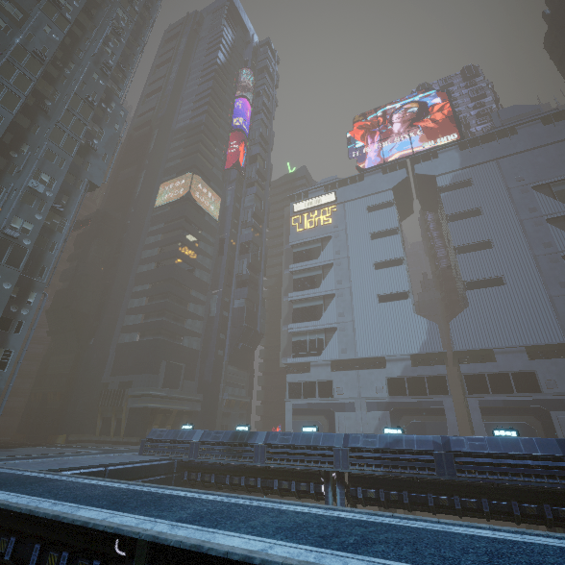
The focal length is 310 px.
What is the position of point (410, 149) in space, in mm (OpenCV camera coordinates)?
(24610, -25608, 57461)

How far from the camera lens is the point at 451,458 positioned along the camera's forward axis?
56.7 ft

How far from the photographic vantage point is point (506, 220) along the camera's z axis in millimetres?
44795

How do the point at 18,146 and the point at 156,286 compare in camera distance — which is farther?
the point at 156,286

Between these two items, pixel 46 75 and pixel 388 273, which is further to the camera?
pixel 388 273

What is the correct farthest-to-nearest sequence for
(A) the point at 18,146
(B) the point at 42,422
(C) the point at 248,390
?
(C) the point at 248,390 > (B) the point at 42,422 > (A) the point at 18,146

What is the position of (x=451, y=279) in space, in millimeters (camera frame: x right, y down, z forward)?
(40020, -950, 71871)

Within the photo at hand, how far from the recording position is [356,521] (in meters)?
8.70

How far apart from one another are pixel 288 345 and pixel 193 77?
225 ft

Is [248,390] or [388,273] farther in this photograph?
[248,390]

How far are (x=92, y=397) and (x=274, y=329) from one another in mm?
38253

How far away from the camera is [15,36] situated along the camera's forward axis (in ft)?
109

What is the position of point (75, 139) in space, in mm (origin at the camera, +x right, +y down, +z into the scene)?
(-24693, -17127, 36817)

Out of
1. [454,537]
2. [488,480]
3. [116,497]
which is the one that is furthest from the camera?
[488,480]

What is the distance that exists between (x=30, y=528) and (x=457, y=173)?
61.8 meters

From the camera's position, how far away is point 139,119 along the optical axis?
229 feet

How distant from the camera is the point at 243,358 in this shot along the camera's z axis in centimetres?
5552

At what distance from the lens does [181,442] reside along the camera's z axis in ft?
84.6

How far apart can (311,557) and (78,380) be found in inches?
1893

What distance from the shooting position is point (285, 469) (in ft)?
77.6

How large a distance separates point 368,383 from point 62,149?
49066mm

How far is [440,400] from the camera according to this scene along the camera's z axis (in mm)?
40232

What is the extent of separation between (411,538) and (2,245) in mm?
37460
